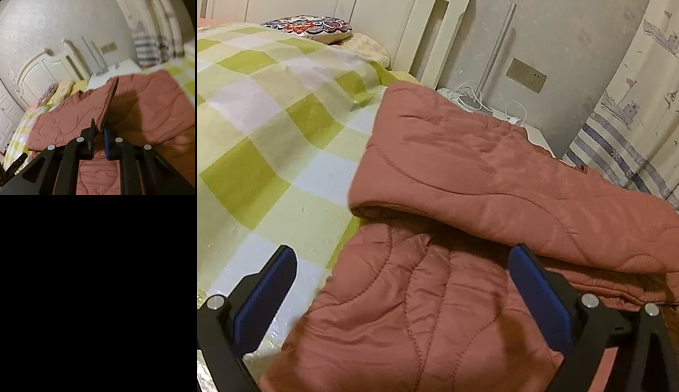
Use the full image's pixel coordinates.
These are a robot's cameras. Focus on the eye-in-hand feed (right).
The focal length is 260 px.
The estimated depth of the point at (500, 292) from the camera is 16.7 centimetres.
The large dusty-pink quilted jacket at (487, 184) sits 17.9 centimetres from the camera.
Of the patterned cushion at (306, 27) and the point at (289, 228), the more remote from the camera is the patterned cushion at (306, 27).
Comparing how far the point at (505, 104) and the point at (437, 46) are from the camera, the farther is the point at (505, 104).
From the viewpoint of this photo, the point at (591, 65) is 90.4 centimetres away.
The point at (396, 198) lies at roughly 15.0 centimetres from the camera.
